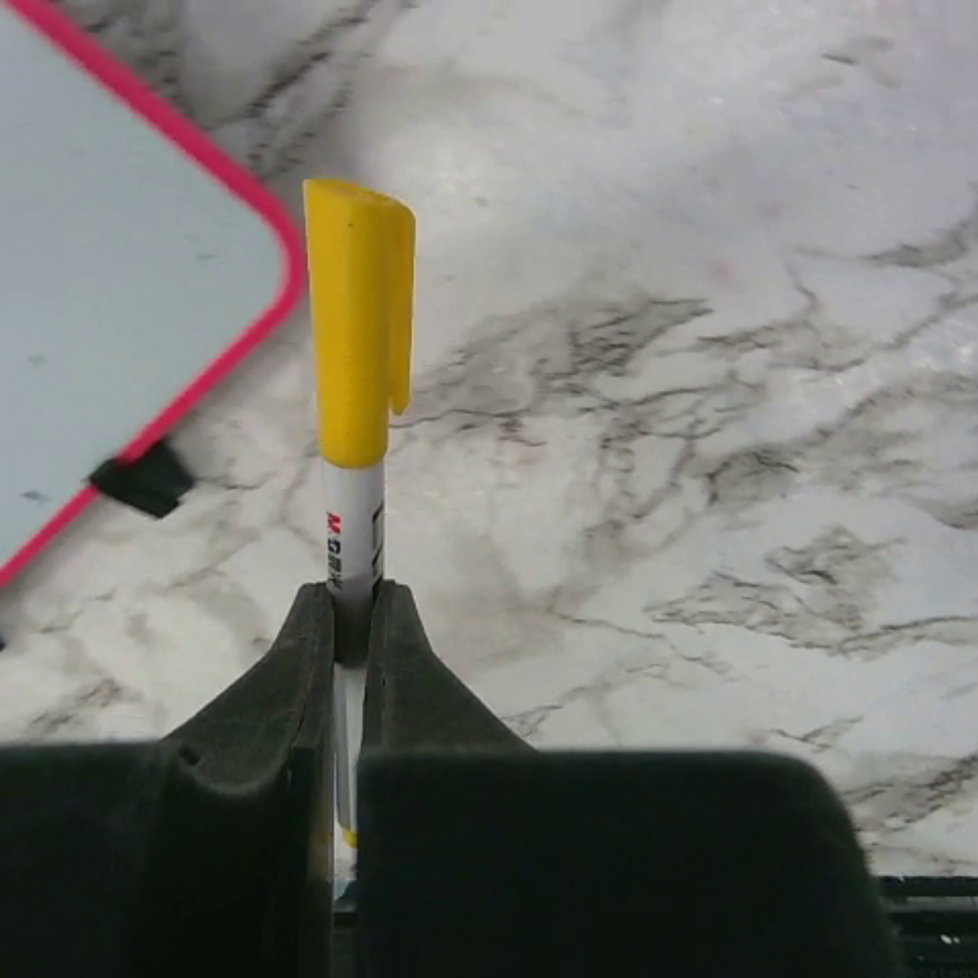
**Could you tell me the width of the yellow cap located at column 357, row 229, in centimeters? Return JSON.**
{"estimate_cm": 1.4}

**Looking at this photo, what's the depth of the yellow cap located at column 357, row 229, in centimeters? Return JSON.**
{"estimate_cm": 10.3}

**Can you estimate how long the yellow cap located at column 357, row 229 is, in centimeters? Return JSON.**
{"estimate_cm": 4.1}

